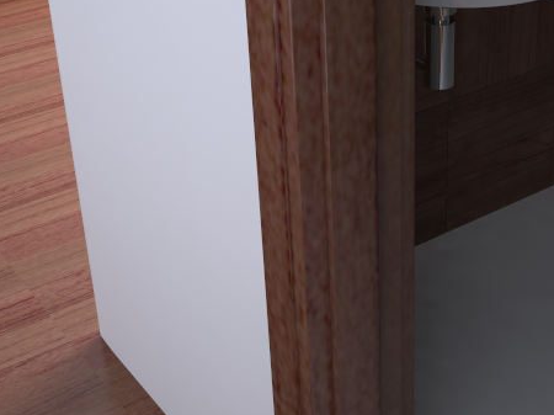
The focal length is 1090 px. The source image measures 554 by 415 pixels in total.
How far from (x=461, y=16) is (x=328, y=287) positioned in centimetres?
105

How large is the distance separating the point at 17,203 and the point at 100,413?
776 millimetres

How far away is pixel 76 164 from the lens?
6.25ft

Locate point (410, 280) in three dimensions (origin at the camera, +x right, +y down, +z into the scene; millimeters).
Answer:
(161, 87, 1316)

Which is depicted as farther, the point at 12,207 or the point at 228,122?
the point at 12,207

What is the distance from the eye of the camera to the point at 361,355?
4.18ft

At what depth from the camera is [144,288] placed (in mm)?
1806

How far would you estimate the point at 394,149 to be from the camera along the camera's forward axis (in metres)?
1.21

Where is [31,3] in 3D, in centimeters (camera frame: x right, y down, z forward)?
(-83, -69, 369)

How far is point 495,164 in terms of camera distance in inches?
92.5

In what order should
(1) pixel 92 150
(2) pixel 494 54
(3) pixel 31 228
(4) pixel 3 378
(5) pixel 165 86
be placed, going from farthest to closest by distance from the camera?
(3) pixel 31 228 → (2) pixel 494 54 → (4) pixel 3 378 → (1) pixel 92 150 → (5) pixel 165 86

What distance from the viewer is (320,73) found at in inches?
42.4

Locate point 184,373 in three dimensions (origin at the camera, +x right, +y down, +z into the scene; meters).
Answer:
(-0.15, 0.26, 1.77)

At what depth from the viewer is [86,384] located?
2.00m

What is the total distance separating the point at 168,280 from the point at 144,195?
14 centimetres

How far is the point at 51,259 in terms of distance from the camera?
2.35 meters

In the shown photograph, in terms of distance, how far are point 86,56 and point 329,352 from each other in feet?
2.25

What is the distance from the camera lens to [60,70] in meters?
1.82

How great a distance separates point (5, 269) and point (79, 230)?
0.19 m

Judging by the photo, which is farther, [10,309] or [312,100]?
[10,309]

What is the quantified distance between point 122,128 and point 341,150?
2.03 ft

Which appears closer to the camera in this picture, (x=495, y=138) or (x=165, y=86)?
(x=165, y=86)

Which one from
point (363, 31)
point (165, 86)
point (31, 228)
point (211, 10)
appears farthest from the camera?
point (31, 228)
